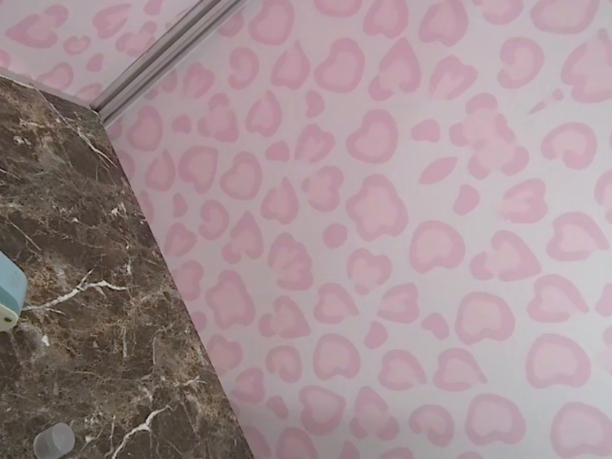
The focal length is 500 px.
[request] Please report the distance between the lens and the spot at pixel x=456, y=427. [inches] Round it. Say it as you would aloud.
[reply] Twenty-eight inches
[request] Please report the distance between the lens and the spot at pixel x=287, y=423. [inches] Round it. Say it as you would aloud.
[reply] Thirty inches
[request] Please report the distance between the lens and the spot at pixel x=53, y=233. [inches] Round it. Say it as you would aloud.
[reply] Twenty-two inches
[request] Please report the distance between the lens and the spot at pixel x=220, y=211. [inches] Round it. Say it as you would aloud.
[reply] Thirty-two inches
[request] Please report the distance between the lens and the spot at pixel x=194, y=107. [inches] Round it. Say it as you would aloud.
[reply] Thirty-two inches
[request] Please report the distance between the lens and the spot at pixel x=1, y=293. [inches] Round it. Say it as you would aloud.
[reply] Fifteen inches
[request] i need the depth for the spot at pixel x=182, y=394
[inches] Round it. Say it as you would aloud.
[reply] Twenty-four inches
